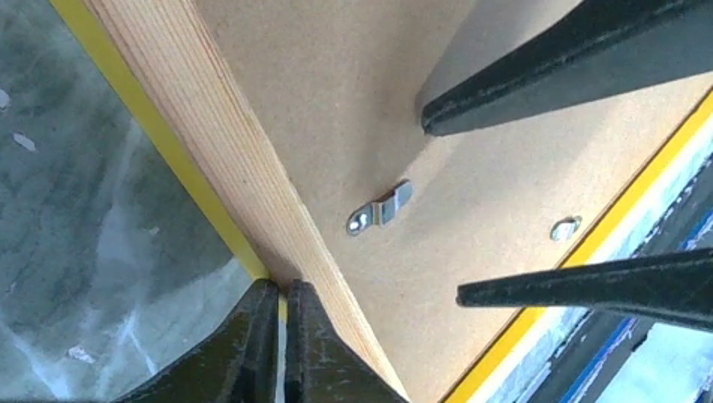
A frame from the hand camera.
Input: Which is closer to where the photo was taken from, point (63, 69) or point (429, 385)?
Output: Point (63, 69).
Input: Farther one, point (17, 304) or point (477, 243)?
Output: Point (477, 243).
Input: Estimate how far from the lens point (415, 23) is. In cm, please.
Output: Approximately 15.2 centimetres.
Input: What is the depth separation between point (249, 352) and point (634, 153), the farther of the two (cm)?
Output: Approximately 18.4 centimetres.
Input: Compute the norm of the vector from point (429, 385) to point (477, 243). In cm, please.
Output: Approximately 5.9 centimetres.
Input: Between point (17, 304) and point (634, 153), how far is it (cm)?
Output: Approximately 24.6 centimetres.
